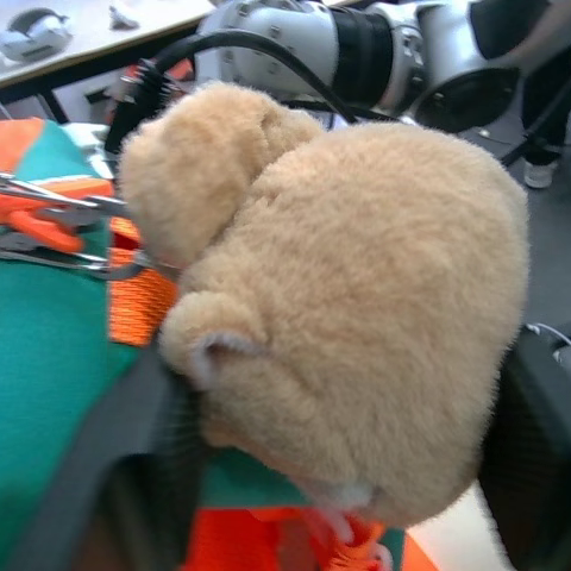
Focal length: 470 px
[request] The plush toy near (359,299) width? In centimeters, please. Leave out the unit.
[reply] 5.8
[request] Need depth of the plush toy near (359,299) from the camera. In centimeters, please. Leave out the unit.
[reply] 6.8
